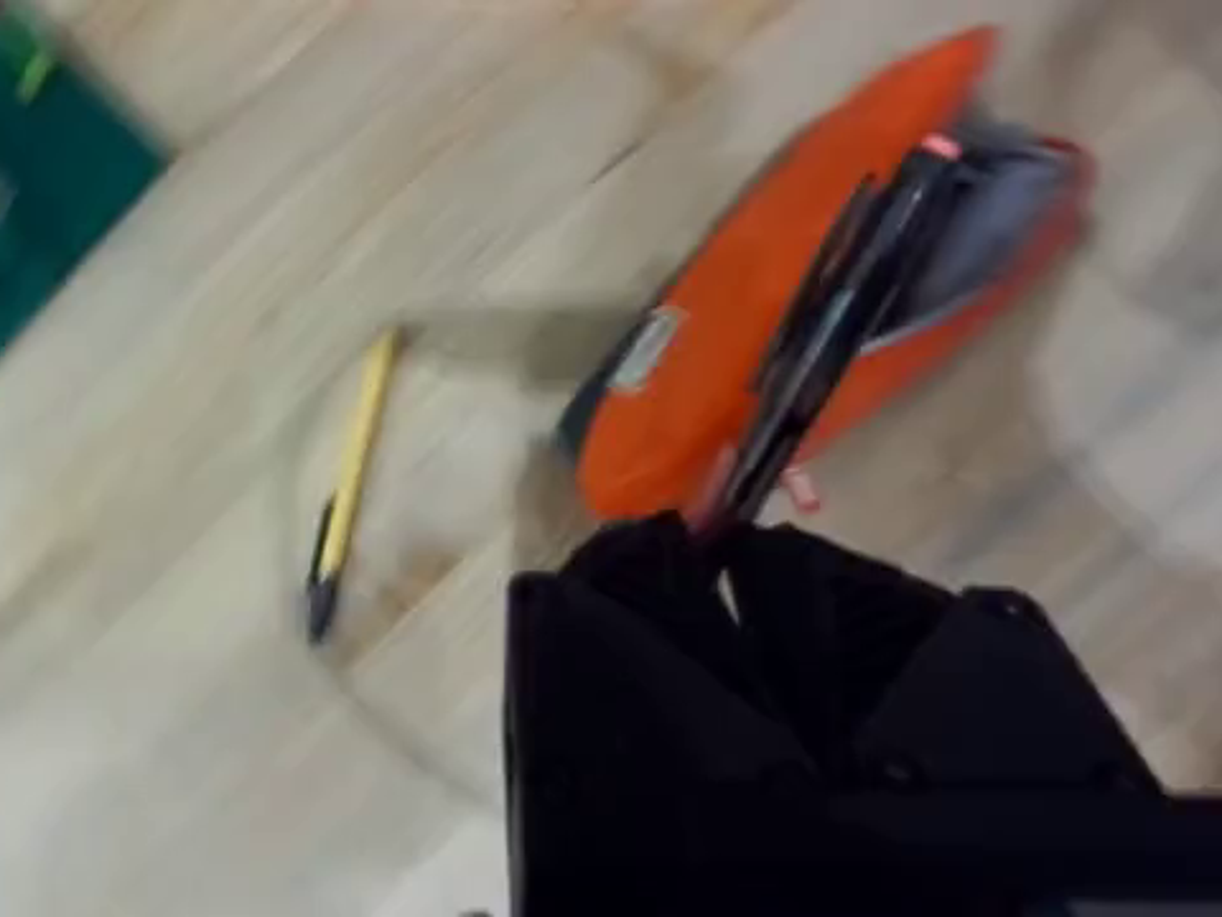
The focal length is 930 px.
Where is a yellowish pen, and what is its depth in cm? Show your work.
Location: (337, 520)
Opposite edges: (310, 637), (383, 334)
Size in pixels = √((383 - 310)² + (637 - 334)²) = 312 px
Physical size ≈ 14.6 cm
Distance = focal length · physical size / size in pixels = 930 · 14.6 / 312 = 43.5 cm
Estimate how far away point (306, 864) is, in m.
0.444
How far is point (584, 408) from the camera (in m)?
0.423
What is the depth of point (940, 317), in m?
0.332
